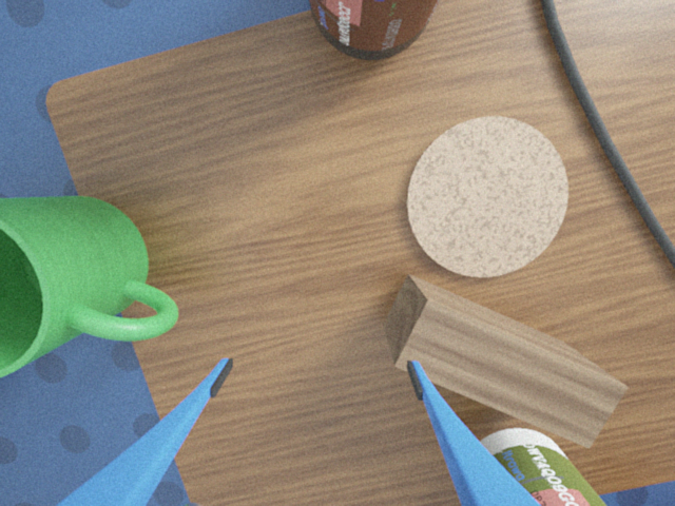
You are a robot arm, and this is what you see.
[INFO] the mug seen at column 72, row 276 range from camera (inches): 6.4
[INFO] the coaster seen at column 487, row 196 z-depth (inches): 8.3
[INFO] measured depth of the block seen at column 500, row 362 (inches): 6.9
[INFO] point-to-point distance the coaster seen at column 487, row 196–the surface at column 261, row 492 (inches): 9.5
